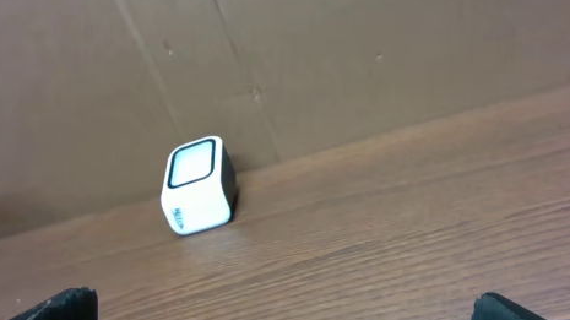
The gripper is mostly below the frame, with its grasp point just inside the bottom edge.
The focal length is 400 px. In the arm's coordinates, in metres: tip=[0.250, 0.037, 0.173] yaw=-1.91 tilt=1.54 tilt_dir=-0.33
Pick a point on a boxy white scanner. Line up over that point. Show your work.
Boxy white scanner: pixel (201, 185)
Where the gripper would land: below the picture
Gap right in the picture ≈ -0.168 m
Gap up in the picture ≈ 0.388 m
Picture right, in the arm's axes = (cos(yaw), sin(yaw)) = (cos(-1.91), sin(-1.91)) = (-0.333, -0.943)
Picture up, in the arm's axes = (-sin(yaw), cos(yaw)) = (0.943, -0.333)
Move = gap right × picture right + gap up × picture up = -0.168 × (-0.333, -0.943) + 0.388 × (0.943, -0.333) = (0.422, 0.029) m
Target = tip + move = (0.250, 0.037) + (0.422, 0.029) = (0.672, 0.066) m
Length of the move = √(0.422² + 0.029²) = 0.423 m
Lined up already (within 0.02 m)? 0.423 ≥ 0.02, so no
